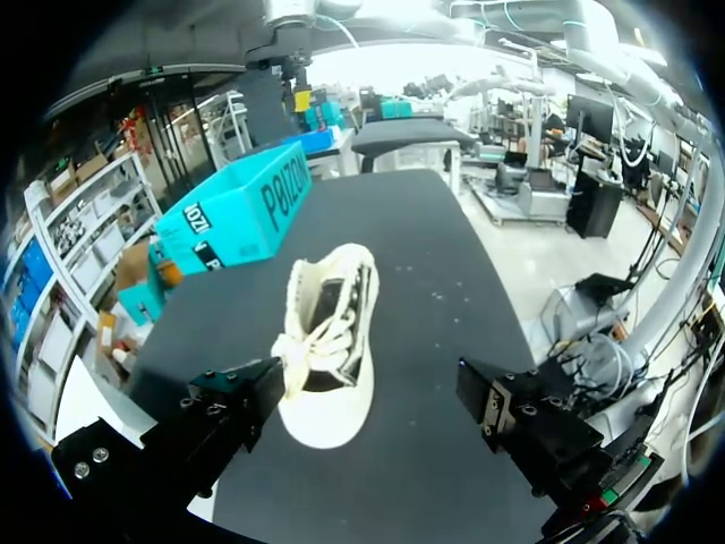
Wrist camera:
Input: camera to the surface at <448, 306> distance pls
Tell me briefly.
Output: Somewhere near 30.5 cm.
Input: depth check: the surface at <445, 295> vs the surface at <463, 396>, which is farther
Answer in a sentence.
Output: The surface at <445, 295> is farther.
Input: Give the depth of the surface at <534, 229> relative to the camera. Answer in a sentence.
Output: I'd say 162.7 cm.
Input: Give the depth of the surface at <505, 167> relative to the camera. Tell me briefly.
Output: 186.9 cm or so.
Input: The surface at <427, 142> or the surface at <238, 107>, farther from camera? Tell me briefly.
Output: the surface at <238, 107>
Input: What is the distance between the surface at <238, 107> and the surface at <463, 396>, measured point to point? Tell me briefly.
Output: Best guess: 407.0 cm.
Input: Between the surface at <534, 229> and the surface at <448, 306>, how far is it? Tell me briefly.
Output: approx 188.5 cm
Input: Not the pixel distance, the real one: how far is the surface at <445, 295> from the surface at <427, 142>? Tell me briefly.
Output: ~113.1 cm
